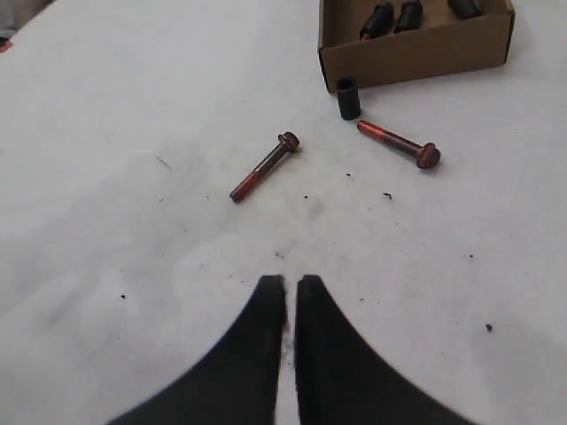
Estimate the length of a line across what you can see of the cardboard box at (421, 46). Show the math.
Physical size ≈ 15.6 cm
Edges: (318, 46), (508, 46)
Apparent size = 508 - 318 = 190 px
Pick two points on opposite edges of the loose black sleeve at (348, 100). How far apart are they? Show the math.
Physical size ≈ 3.7 cm
Edges: (345, 77), (351, 120)
Apparent size = sqrt((351 - 345)^2 + (120 - 77)^2) = 43 px
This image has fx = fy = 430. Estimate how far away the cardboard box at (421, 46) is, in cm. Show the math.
Depth = focal length * physical size / apparent size = 430 * 15.6 / 190 = 35.3 cm
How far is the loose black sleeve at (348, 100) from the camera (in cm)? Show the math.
Depth = focal length * physical size / apparent size = 430 * 3.7 / 43 = 37.0 cm
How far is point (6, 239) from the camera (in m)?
0.396
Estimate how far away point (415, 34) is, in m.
0.356
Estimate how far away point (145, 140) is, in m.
0.427
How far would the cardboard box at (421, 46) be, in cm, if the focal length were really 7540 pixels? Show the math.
Depth = focal length * physical size / apparent size = 7540 * 15.6 / 190 = 619.1 cm
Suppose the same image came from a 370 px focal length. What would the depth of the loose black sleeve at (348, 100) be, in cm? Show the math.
Depth = focal length * physical size / apparent size = 370 * 3.7 / 43 = 31.8 cm
